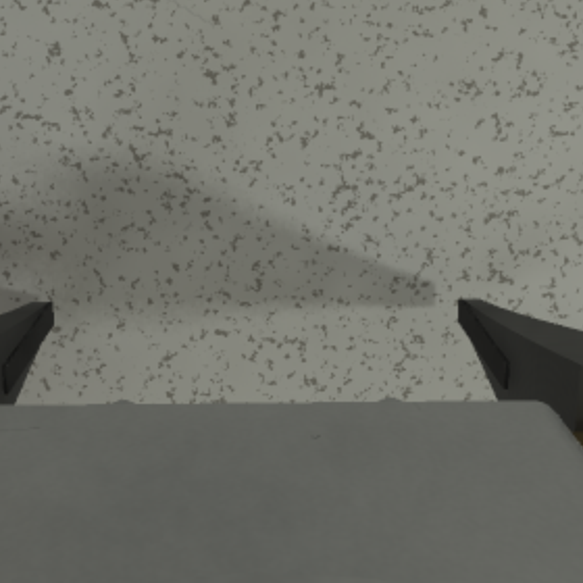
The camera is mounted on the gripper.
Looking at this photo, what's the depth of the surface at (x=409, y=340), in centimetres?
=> 17.3cm.
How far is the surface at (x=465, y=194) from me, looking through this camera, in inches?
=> About 6.4in.
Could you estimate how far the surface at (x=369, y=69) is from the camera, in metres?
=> Somewhere near 0.153m.
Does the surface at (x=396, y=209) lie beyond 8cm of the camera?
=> yes
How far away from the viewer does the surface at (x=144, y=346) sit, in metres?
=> Roughly 0.168m from the viewpoint.
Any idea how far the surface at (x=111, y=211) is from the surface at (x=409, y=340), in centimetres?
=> ~7.1cm
